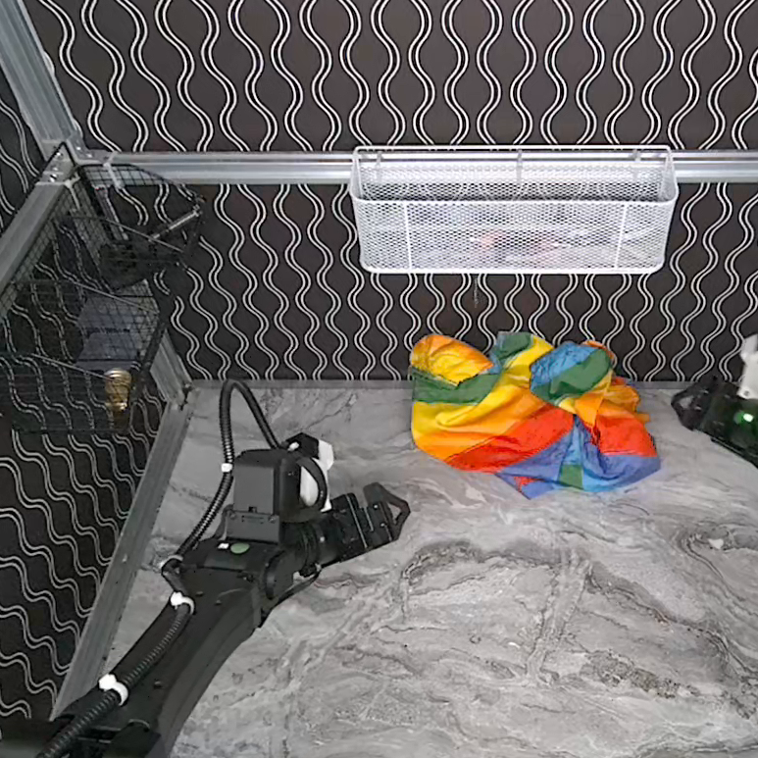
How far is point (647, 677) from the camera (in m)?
0.909
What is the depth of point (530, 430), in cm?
109.8
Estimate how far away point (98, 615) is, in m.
1.017
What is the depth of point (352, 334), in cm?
119.9
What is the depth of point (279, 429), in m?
1.173
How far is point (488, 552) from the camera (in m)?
1.024
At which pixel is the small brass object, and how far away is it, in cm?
(116, 379), 82.7 cm
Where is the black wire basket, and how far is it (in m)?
(63, 342), 0.945 m
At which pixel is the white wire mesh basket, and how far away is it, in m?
(507, 211), 0.616 m
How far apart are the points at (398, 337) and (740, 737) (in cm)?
76.9
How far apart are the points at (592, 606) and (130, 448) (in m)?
0.737
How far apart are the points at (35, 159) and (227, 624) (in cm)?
69.4
